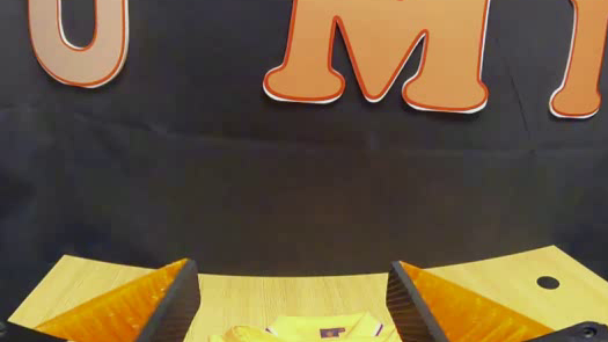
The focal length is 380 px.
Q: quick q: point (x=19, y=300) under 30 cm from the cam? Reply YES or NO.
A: NO
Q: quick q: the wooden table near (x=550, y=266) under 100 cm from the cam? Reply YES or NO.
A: YES
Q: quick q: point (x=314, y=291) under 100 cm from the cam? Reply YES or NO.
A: YES
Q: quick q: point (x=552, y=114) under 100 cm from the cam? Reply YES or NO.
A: YES
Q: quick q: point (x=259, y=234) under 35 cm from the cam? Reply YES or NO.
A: NO
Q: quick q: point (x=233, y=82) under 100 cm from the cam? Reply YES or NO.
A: YES
